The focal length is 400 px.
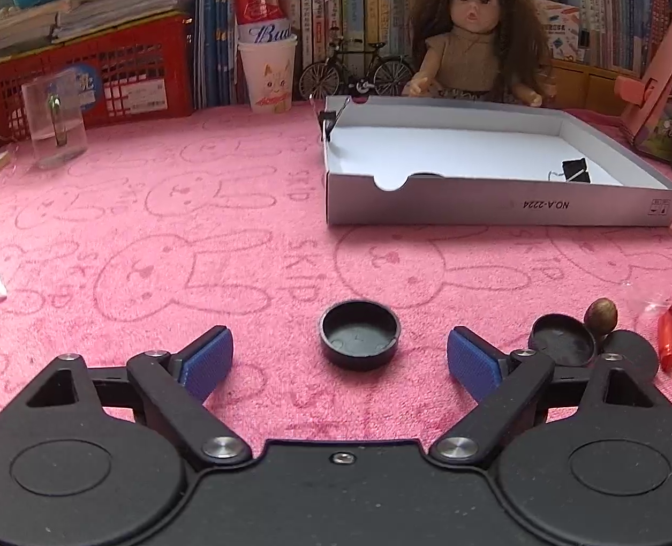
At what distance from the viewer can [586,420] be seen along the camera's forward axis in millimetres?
62

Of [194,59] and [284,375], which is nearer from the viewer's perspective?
[284,375]

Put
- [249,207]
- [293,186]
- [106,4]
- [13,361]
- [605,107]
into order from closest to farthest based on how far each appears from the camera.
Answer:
1. [13,361]
2. [249,207]
3. [293,186]
4. [106,4]
5. [605,107]

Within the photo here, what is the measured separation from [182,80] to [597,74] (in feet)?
2.181

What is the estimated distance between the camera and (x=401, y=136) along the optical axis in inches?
15.77

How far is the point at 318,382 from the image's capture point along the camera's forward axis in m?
0.158

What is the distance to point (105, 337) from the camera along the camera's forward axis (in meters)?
0.171

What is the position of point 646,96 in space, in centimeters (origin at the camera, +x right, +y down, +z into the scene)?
(43.6, -23.4, 39.2)

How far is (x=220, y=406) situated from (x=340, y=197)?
0.143 m

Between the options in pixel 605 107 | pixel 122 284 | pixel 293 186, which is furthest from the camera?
pixel 605 107

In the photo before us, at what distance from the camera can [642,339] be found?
0.155m

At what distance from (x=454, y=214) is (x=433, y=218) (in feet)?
0.047

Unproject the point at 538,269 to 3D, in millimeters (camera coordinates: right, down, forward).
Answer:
(119, 0, 215)

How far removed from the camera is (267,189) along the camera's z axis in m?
0.297

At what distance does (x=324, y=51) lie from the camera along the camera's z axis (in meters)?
0.529

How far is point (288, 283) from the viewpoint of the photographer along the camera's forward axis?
208mm

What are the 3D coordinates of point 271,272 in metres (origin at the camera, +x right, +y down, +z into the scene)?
(-0.035, 0.000, 0.216)

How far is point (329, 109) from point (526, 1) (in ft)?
0.971

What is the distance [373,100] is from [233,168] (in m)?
0.186

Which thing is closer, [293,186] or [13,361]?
[13,361]

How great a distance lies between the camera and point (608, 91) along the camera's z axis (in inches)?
20.38

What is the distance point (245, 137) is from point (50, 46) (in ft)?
1.200

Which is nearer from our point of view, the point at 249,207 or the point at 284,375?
the point at 284,375
